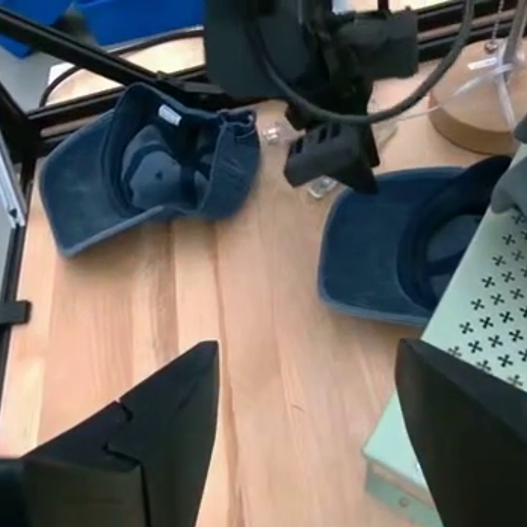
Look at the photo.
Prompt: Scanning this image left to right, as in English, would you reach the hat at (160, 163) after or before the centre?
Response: before

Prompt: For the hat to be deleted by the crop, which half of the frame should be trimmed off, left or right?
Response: left

